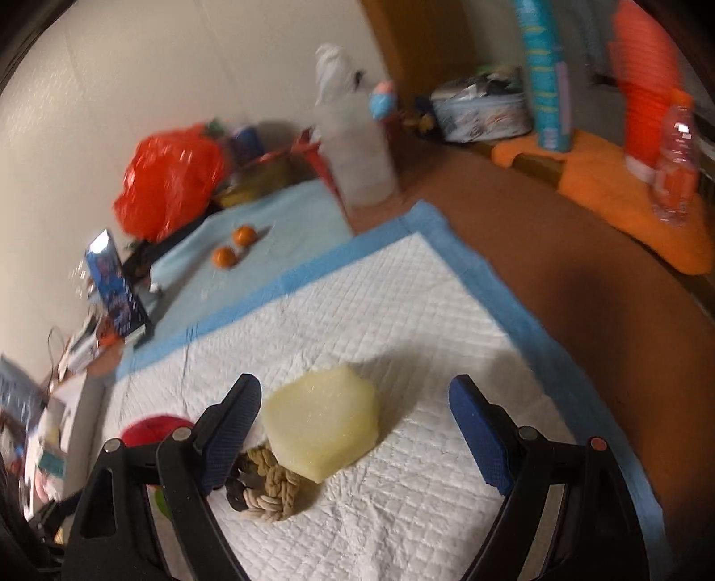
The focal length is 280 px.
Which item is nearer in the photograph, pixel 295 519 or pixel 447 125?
pixel 295 519

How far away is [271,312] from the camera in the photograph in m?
0.260

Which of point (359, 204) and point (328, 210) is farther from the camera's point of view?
point (328, 210)

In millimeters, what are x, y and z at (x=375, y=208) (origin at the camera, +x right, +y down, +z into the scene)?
(26, -118, 334)

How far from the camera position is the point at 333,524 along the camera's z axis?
0.384 feet

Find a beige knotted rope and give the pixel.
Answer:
[268, 487]

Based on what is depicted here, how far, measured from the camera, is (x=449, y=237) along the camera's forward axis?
9.44 inches

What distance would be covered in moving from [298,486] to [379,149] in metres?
0.332

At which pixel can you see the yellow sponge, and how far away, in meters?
[321, 427], 0.132 meters

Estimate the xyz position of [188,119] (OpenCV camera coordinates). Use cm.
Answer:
(-42.7, -46.9, 49.4)

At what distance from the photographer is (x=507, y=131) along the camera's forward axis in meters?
0.378

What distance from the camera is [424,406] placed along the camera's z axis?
0.154 meters

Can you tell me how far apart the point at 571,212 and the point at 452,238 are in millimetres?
152

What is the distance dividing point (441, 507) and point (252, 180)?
1.617 ft

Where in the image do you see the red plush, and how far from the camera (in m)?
(152, 428), 0.135 m

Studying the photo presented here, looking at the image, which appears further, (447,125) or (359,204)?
(447,125)

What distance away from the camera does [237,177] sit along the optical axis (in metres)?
0.498

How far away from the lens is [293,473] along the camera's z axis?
0.133 metres

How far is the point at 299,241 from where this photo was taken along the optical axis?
0.341 metres

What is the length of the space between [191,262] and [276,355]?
0.340 m
